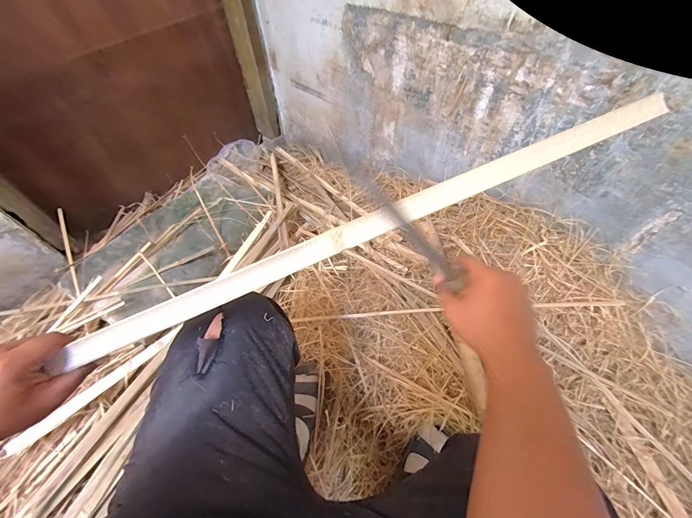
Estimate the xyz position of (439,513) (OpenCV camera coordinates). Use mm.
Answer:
(102, 279, 333)

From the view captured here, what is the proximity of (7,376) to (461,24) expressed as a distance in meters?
0.87

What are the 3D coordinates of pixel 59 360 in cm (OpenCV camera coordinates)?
(-30.8, 10.9, 32.8)

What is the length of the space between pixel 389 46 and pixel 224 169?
0.78 m

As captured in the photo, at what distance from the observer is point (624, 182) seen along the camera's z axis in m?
0.59

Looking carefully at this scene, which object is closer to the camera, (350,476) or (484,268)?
(484,268)

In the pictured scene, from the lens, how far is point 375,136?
3.192 ft

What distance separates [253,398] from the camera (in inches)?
15.75

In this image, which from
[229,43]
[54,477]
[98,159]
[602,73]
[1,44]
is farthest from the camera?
[229,43]

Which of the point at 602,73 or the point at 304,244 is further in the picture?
the point at 602,73

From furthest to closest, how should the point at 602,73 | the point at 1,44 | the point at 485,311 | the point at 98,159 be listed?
the point at 98,159 → the point at 1,44 → the point at 602,73 → the point at 485,311

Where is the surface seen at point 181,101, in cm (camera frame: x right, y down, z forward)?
(-60.6, -58.3, 112.4)

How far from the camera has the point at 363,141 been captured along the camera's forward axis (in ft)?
3.33

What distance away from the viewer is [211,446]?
36.4 centimetres

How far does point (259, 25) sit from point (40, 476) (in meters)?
1.34

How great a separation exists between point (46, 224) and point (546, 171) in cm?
136.9

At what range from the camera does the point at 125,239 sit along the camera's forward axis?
927 mm

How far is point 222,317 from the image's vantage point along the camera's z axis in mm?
424

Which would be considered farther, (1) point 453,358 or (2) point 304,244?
(1) point 453,358

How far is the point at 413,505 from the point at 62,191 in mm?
1321

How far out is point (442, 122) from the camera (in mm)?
783

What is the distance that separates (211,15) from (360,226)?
1149mm

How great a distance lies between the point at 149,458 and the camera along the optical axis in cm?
35.9
